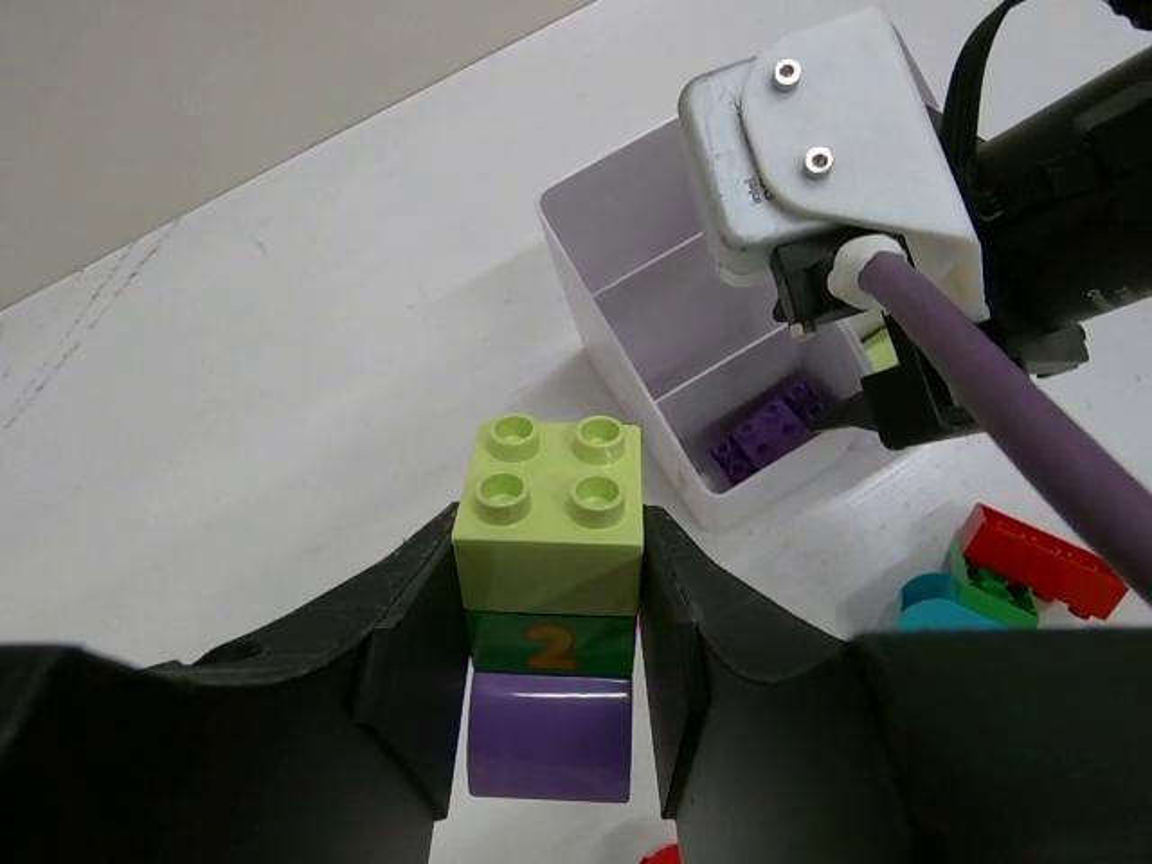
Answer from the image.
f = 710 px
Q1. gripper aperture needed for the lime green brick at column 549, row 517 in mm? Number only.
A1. 32

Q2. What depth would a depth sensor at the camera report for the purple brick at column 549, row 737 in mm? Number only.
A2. 129

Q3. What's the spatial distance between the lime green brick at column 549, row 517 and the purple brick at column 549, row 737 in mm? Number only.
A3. 43

